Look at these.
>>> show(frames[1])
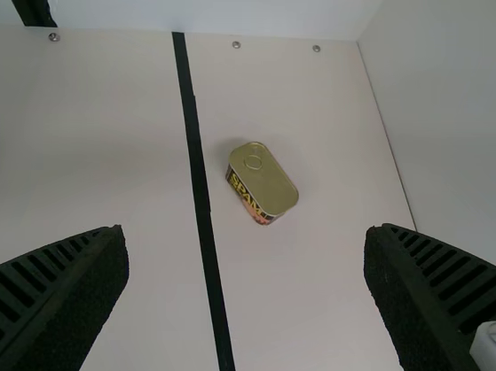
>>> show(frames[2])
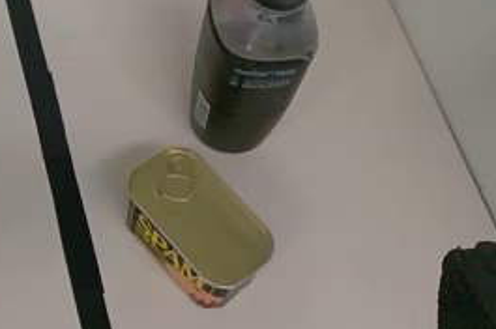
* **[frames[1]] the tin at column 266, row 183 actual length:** 103 millimetres
